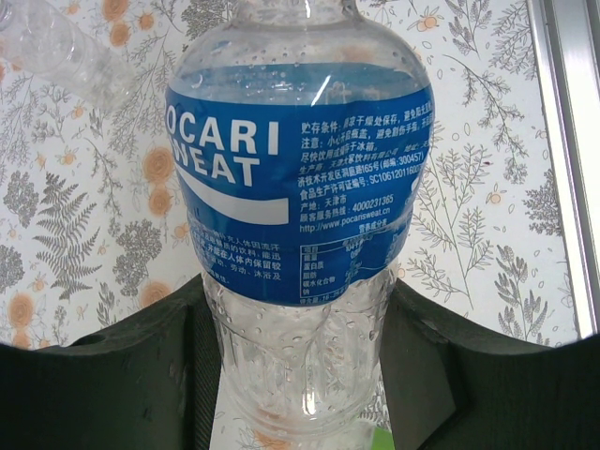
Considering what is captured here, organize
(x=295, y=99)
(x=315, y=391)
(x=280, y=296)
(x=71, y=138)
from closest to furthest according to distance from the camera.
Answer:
1. (x=295, y=99)
2. (x=280, y=296)
3. (x=315, y=391)
4. (x=71, y=138)

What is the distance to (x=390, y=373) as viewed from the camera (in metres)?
0.114

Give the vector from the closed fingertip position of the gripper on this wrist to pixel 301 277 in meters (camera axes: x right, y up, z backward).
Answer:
(0.000, 0.007, 0.069)

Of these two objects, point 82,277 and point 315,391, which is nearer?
point 315,391

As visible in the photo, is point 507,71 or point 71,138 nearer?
point 507,71

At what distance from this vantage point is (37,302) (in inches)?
17.11

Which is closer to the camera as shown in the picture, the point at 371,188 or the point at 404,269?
the point at 371,188

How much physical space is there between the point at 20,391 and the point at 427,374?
0.073 meters

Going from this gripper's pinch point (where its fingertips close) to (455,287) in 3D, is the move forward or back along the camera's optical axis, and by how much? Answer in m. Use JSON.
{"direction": "forward", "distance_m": 0.157}

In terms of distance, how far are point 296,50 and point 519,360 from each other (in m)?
0.060

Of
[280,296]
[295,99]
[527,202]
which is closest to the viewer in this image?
[295,99]

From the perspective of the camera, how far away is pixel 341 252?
0.080m

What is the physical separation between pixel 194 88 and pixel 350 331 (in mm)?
72

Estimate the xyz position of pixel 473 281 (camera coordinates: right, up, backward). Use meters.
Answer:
(0.147, -0.046, -0.303)

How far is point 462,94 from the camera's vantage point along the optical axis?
1.044ft

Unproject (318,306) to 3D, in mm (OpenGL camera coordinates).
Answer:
(5, -19, -87)

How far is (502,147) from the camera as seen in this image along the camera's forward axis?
0.305m

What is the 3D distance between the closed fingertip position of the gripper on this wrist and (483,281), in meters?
0.217

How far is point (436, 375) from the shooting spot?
0.073 metres

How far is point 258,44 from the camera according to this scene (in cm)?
6.9

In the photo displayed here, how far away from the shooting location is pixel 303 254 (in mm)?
77

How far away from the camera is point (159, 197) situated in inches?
15.67

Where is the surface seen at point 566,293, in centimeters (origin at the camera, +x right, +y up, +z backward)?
(21.1, -5.3, -28.3)

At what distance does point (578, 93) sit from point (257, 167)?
1.114 feet

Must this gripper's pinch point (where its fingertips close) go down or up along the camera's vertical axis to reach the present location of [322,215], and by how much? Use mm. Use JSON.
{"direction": "up", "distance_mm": 21}

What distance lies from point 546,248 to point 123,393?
1.057 ft

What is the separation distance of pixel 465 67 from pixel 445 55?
0.021m
